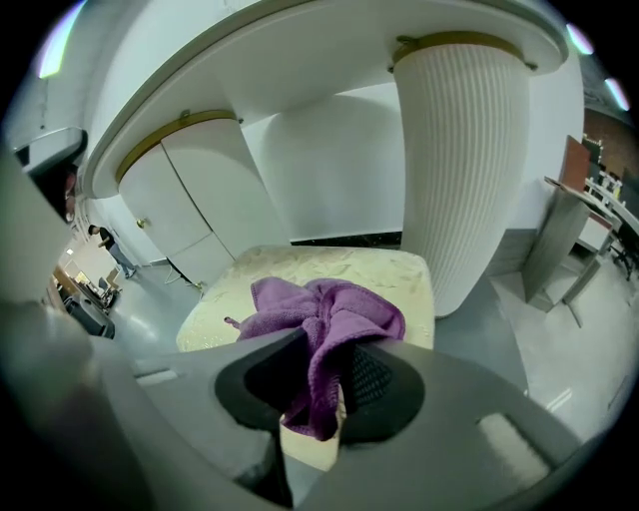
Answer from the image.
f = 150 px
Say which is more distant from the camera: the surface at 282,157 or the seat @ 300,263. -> The surface at 282,157.
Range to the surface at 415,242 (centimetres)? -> 37.6 centimetres.
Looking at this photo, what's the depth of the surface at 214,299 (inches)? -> 8.1 inches.
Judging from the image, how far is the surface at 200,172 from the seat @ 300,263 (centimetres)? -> 28.4 centimetres.
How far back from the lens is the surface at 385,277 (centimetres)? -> 16.0 centimetres.
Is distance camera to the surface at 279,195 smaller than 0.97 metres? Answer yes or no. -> Yes.
